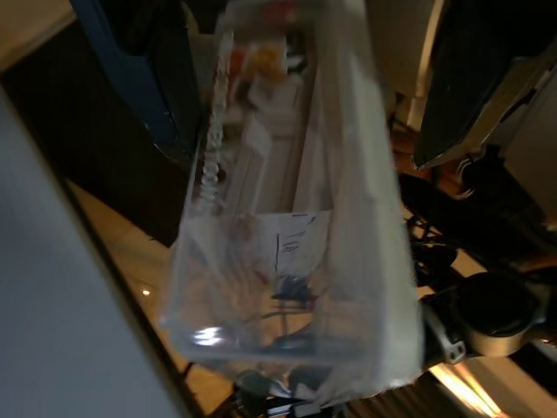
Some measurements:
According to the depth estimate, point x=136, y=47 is 63 millimeters from the camera.
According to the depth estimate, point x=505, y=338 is 292 millimeters from the camera.
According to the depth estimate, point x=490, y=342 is 297 millimeters from the camera.
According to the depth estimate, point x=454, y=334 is 308 millimeters from the camera.
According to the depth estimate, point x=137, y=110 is 76 millimeters from the camera.
